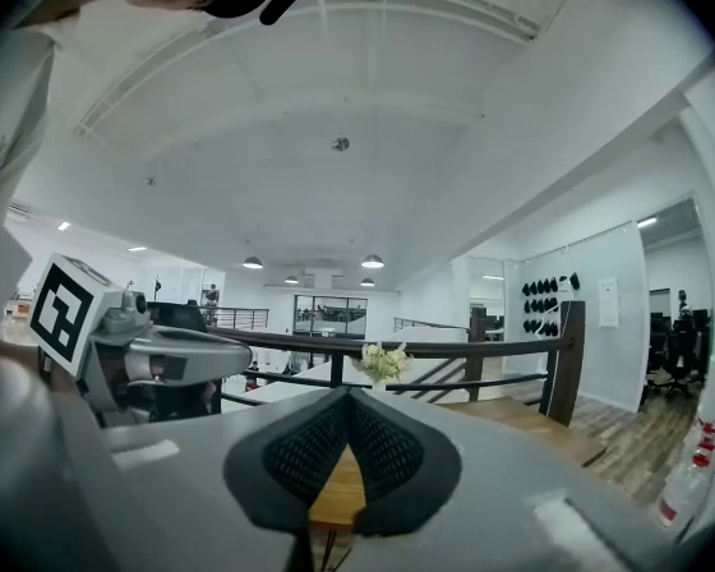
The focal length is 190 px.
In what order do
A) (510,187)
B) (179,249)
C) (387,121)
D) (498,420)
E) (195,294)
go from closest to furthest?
(498,420)
(510,187)
(387,121)
(179,249)
(195,294)

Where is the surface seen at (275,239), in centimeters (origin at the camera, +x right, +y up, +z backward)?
(-215.1, 124.5, -475.0)

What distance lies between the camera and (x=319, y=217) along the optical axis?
4.024 metres

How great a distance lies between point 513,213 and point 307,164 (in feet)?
9.301

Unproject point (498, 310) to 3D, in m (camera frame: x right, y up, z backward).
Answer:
(3.022, -0.499, -3.602)

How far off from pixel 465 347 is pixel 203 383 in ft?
3.470

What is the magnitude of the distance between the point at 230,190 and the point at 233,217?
0.850m

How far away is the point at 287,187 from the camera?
3123 millimetres

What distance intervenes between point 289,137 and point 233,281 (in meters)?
5.051

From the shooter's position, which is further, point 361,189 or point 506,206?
point 361,189

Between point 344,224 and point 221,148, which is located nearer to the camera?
point 221,148

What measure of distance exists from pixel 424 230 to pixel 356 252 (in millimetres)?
2161

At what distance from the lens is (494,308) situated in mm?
3628

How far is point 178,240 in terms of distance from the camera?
3.769 m

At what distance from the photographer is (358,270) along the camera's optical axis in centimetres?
658.1

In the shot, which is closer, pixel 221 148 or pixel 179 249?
pixel 221 148

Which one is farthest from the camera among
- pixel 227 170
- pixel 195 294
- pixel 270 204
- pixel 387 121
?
pixel 195 294

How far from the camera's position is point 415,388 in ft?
2.911

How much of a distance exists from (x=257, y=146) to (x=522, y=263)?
204.47 inches

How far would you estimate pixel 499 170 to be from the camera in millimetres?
1604

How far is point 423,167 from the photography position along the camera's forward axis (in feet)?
9.218

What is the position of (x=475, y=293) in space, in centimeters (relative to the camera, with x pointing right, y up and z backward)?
(242.8, -12.3, -363.1)

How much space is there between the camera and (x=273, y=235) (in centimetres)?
457.6
